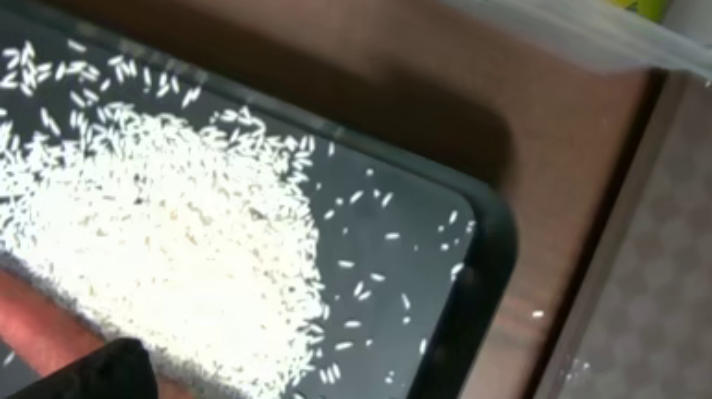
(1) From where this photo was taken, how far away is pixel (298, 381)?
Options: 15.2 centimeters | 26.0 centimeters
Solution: 26.0 centimeters
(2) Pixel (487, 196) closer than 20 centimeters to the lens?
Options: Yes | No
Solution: No
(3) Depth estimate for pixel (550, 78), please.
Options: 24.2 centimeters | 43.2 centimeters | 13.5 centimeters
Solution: 24.2 centimeters
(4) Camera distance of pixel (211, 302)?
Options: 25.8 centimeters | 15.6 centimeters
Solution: 25.8 centimeters
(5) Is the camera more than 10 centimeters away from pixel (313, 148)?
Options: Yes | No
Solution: Yes
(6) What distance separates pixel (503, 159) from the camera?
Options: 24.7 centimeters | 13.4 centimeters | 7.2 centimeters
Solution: 24.7 centimeters
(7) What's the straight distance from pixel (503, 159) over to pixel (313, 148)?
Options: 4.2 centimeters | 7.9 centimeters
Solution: 7.9 centimeters
